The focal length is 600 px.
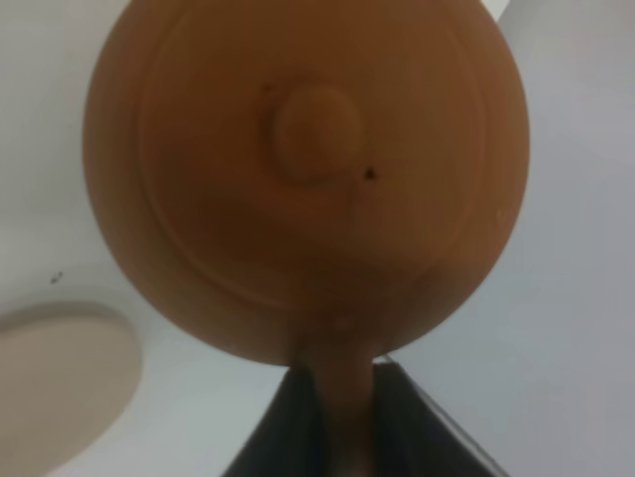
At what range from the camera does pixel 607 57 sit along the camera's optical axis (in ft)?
1.141

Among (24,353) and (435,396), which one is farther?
(435,396)

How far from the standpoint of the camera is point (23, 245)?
212 millimetres

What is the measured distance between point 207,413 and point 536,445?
0.722 ft

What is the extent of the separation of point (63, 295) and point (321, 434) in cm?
16.9

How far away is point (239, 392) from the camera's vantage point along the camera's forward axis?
39.3cm

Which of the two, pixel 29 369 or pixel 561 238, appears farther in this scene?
pixel 561 238

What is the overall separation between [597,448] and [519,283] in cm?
12.2

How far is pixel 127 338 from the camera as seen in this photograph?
280 millimetres

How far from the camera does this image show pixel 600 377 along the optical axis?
15.13 inches

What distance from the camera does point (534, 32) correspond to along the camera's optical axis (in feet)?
1.204

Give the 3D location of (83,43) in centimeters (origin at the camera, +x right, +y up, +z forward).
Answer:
(-7.1, 6.1, 18.4)

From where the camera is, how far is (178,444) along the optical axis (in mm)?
378

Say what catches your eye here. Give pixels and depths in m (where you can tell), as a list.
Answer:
- pale beige disc (51, 388): 0.262 m
- brown teapot (308, 168)

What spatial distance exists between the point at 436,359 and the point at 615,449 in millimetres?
126

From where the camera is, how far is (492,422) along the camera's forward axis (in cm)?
41.1

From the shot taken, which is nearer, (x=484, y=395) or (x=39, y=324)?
(x=39, y=324)

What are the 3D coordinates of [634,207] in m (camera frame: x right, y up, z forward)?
(0.187, 0.021, 0.355)
